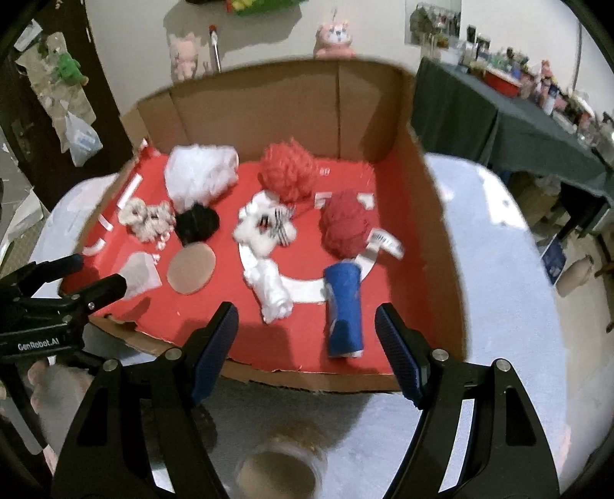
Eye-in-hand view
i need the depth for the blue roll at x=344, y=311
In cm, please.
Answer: 16.5 cm
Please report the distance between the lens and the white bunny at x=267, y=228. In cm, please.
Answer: 22.2 cm
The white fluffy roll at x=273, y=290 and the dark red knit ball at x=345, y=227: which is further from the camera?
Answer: the dark red knit ball
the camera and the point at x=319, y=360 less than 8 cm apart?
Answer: no
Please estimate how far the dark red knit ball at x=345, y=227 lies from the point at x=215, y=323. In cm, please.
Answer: 13.5 cm
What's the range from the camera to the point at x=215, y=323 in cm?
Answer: 9.1 cm
